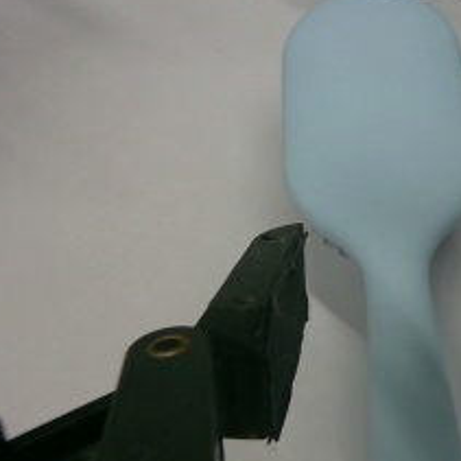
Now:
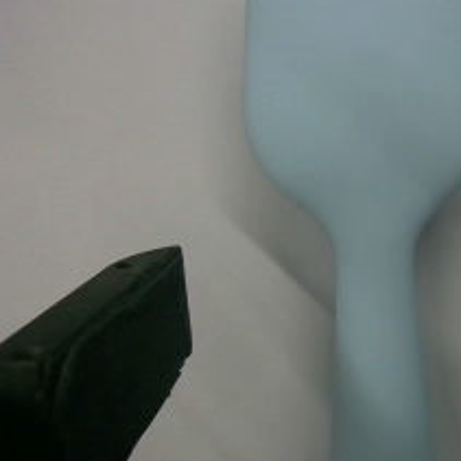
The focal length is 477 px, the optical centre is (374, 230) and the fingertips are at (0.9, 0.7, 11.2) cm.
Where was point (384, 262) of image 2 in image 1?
[404, 275]
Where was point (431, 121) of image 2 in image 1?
[433, 163]
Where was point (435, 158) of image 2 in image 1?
[439, 190]
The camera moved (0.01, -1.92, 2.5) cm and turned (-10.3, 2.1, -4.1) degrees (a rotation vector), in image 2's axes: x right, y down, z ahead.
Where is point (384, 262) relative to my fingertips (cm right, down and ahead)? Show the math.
Same point in image 1: (404, 275)
Lens distortion: small
With the camera's turn undone = (404, 275) rotated by (10.3, -2.1, 4.1) degrees = (386, 190)
Shift in y = 190 − 262 = -72 px
Pixels from centre = 190 − 230 = -40 px
Depth = (focal length × move down − pixels from centre × move ahead) ÷ shift = (477 × (-1.92) − (-40) × 2.5) ÷ (-72) = (-915.84 − (-100)) ÷ (-72) = -815.84 ÷ (-72) = 11.3 cm
Right of the camera = (x − centre x) × depth ÷ focal length = (384 − 374) × 11.3 ÷ 477 = 0.2 cm
Down from the camera = (y − centre y) × depth ÷ focal length = (262 − 230) × 11.3 ÷ 477 = 0.8 cm
Offset = (right, down, depth) − fingertips = (0.2, 0.8, 11.3) − (0.9, 0.7, 11.2) = (-0.7, 0.1, 0.1) cm
Between the fingers? yes
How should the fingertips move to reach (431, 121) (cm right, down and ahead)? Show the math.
Same point in image 1: (433, 163)
Lens distortion: small
With the camera's turn undone = (433, 163) rotated by (10.3, -2.1, 4.1) degrees = (425, 77)
Shift in y = 77 − 121 = -44 px
Pixels from centre = 77 − 230 = -153 px
Depth = (focal length × move down − pixels from centre × move ahead) ÷ shift = (477 × (-1.92) − (-153) × 2.5) ÷ (-44) = (-915.84 − (-382.5)) ÷ (-44) = -533.34 ÷ (-44) = 12.1 cm
Right of the camera = (x − centre x) × depth ÷ focal length = (431 − 374) × 12.1 ÷ 477 = 1.4 cm
Down from the camera = (y − centre y) × depth ÷ focal length = (121 − 230) × 12.1 ÷ 477 = -2.8 cm
Offset = (right, down, depth) − fingertips = (1.4, -2.8, 12.1) − (0.9, 0.7, 11.2) = (0.5, -3.5, 0.9) cm
Between the fingers? no
